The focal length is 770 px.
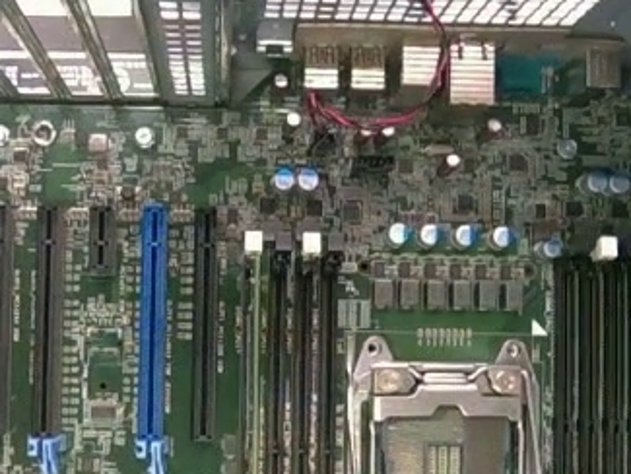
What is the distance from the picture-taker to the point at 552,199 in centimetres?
32.7

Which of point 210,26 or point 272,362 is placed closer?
point 210,26

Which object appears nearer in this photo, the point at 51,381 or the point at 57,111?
the point at 51,381

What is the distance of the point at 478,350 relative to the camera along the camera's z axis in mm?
314

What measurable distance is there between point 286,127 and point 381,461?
0.139 metres

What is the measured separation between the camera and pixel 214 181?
0.310 metres

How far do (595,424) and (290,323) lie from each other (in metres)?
0.129

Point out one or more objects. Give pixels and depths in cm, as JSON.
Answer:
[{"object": "slot bank", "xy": [288, 428], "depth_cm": 29.8}]

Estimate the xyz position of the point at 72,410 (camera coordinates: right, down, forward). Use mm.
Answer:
(-96, 69, 290)

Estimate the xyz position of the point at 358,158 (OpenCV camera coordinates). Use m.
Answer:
(0.016, -0.030, 0.309)

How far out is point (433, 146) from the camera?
1.048 feet

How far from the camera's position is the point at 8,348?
288mm

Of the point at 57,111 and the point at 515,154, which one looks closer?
the point at 57,111

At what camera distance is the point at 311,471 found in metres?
0.296

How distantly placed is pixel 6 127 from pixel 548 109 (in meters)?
0.221

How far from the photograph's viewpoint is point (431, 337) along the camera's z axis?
0.312 metres

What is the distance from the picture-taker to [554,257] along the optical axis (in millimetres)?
319

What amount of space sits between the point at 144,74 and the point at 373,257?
114 millimetres
